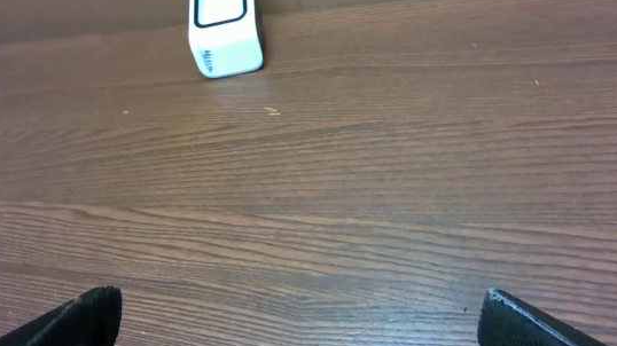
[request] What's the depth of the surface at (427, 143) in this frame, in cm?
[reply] 36 centimeters
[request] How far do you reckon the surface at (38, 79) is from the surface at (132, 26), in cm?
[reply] 18 centimeters
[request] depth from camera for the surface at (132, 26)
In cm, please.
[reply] 67 centimeters
